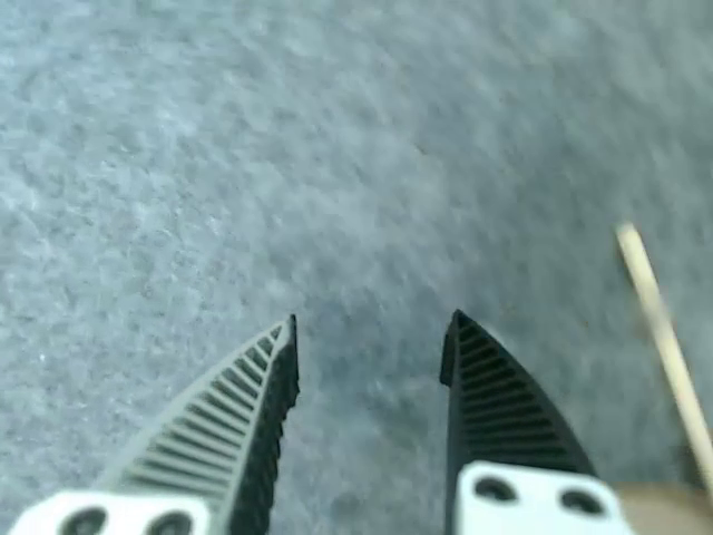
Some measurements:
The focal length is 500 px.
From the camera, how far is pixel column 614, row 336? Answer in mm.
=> 147
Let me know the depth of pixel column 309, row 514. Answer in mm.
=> 145
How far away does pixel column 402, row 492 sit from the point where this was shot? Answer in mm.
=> 147
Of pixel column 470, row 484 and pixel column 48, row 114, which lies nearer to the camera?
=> pixel column 470, row 484
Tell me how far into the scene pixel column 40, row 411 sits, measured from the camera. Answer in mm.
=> 133
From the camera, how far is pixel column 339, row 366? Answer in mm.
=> 140
